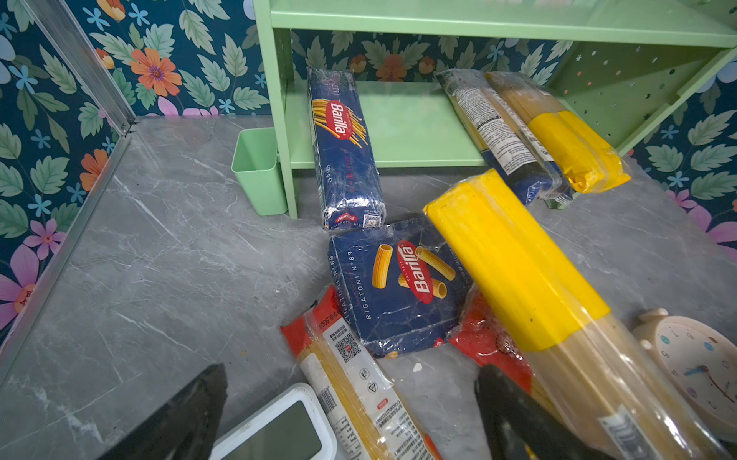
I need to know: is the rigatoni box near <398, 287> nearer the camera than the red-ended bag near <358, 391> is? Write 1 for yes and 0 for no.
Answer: 0
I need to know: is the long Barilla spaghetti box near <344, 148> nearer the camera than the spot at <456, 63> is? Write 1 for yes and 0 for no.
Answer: 1
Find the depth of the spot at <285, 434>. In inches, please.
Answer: 9.8 in
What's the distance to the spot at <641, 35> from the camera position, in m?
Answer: 0.252 m
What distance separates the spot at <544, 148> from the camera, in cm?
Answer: 36.3 cm
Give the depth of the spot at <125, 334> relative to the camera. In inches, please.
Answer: 12.9 in
